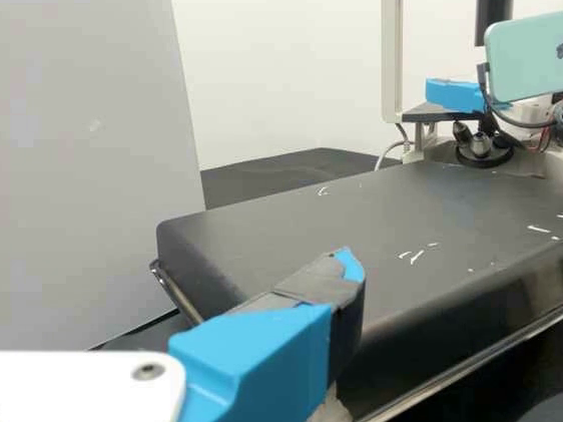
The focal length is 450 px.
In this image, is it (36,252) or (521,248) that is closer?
(521,248)

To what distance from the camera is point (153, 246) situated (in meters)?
0.48

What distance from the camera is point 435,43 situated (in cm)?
107.6

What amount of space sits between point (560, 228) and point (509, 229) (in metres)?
0.04

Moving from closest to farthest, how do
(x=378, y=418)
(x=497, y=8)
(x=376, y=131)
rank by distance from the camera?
(x=378, y=418), (x=497, y=8), (x=376, y=131)

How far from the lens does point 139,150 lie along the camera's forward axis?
0.45m

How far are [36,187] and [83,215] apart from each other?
0.154 ft

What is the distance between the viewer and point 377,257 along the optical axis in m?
0.33

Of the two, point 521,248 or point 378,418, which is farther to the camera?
point 521,248

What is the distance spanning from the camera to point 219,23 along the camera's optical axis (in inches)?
48.37

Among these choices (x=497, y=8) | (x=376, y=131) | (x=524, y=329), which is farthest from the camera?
(x=376, y=131)

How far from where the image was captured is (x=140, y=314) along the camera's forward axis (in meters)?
0.49

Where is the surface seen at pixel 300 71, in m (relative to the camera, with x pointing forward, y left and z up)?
(1.411, -0.058, 0.437)

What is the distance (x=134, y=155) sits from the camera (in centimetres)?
44.7

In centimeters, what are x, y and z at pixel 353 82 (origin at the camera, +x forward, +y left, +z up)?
(132.1, -21.0, 37.7)

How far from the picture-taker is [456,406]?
1.142 ft

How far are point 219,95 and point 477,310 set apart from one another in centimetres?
111.0

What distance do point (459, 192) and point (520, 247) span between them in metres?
0.13

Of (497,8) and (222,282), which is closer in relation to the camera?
(222,282)

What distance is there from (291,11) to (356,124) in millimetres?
387

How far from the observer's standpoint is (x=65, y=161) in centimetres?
40.9

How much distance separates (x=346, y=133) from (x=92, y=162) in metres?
1.06

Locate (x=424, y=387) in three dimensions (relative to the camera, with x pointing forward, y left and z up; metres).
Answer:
(0.255, -0.081, -0.100)
